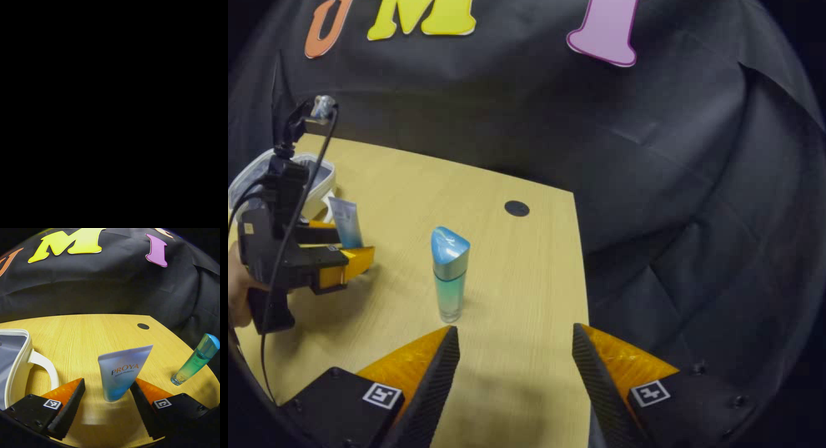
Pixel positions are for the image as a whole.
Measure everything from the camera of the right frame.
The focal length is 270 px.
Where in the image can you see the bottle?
(450, 275)

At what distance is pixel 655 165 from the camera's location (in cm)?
66.9

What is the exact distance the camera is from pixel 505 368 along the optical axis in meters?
0.30

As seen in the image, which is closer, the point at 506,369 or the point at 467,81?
the point at 506,369

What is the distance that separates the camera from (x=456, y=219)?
52.5 cm

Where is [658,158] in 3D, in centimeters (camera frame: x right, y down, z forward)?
(35.1, -20.2, 65.4)

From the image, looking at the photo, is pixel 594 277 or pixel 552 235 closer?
pixel 552 235

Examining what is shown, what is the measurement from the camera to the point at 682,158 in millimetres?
643

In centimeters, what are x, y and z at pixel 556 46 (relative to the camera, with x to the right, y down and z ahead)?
(7.1, -45.4, 49.4)

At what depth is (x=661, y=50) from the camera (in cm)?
46.6

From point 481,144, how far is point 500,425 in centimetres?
67.9

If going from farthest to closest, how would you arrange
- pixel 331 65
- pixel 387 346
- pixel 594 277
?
pixel 594 277 → pixel 331 65 → pixel 387 346

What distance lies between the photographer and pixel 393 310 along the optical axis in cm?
32.6

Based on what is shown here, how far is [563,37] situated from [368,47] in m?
0.51

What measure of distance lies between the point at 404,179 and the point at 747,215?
90.2 cm

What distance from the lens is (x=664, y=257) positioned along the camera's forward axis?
86.8 centimetres

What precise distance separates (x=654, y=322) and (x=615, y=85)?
2.862 ft

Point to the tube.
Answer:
(345, 218)

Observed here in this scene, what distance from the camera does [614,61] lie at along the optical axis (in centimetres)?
49.9
